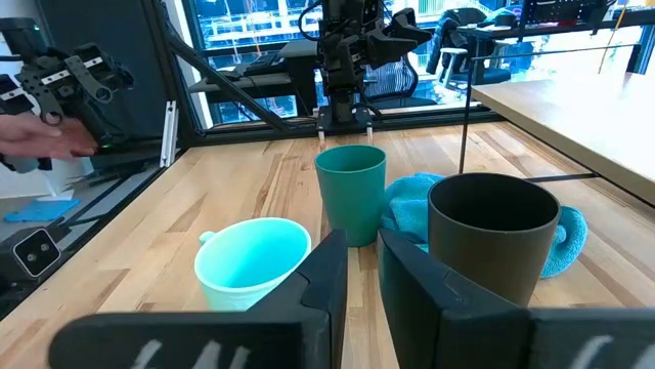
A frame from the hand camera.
Q: Gust hitting the black cup at pixel (493, 241) on its centre-facing side: would it move right or left in the photo?
A: right
Q: Moving the teal-green cup at pixel (350, 193) and the black cup at pixel (493, 241) only sideways so that one eclipses the other as seen from the camera, which gets eclipsed, the teal-green cup at pixel (350, 193) or the black cup at pixel (493, 241)?
A: the teal-green cup
Q: With the camera turning rightward, would whatever is at the centre of the current view leave the shot later or earlier than the black cup at pixel (493, 241)?
A: earlier
